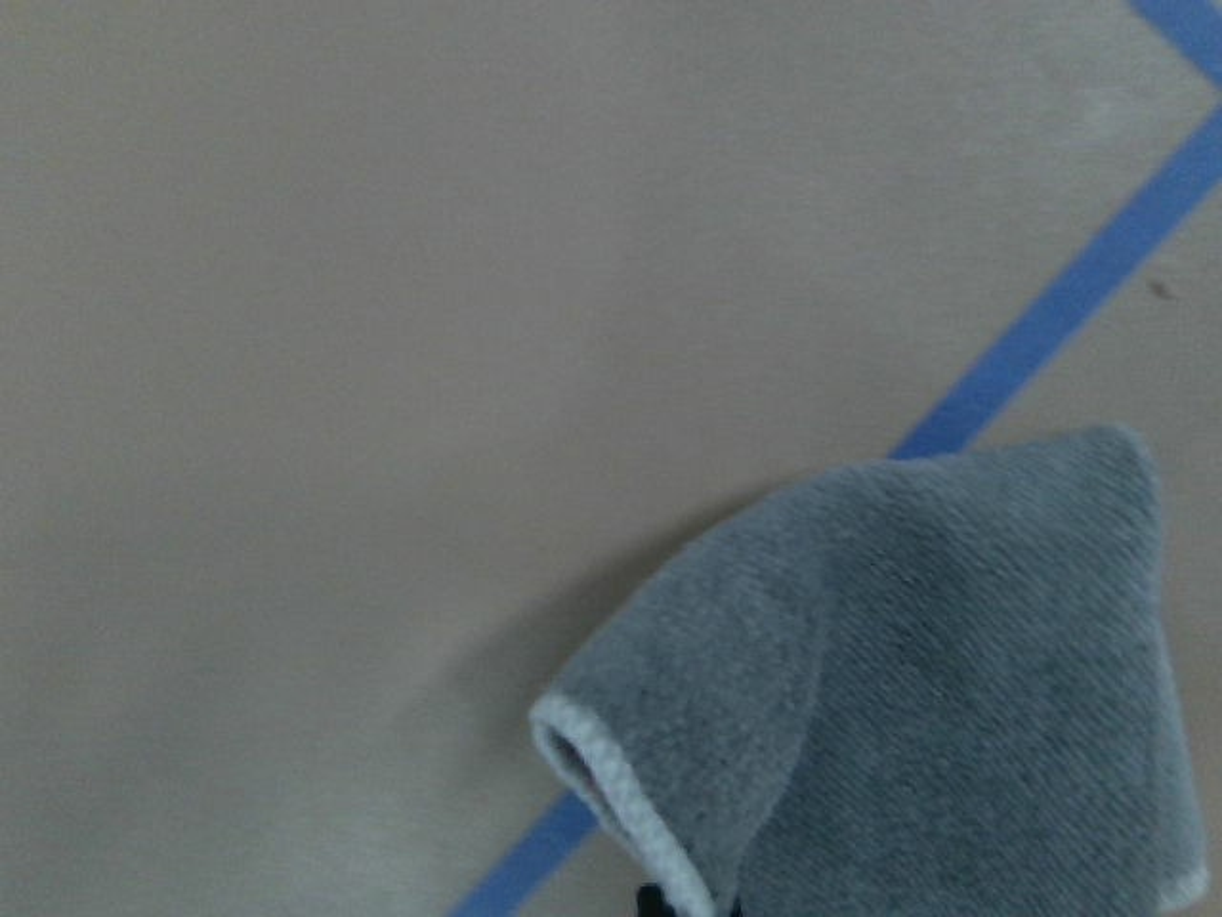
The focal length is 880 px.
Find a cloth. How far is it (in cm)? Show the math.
Location: (917, 669)
Opposite edges: (537, 749), (1171, 665)
Span in pixels = √((1171 - 537)² + (749 - 665)²) = 640 px
True span ≈ 12.2 cm
Distance = focal length · true span / span in pixels = 880 · 12.2 / 640 = 16.8 cm
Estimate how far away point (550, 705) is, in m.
0.154
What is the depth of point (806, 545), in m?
0.168
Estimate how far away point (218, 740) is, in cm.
19.2
